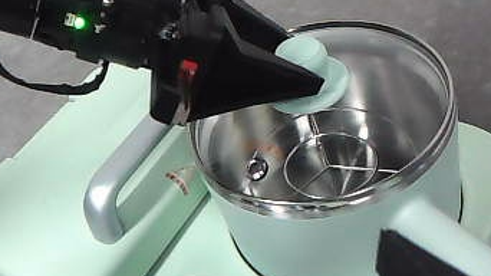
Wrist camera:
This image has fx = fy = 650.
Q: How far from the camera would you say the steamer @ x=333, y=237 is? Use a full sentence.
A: The depth of the steamer @ x=333, y=237 is 14 inches.
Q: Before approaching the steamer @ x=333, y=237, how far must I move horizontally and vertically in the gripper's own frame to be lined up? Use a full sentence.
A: Aligning the claw with the steamer @ x=333, y=237 in the gripper frame takes 3 inches to the right and 5 inches down.
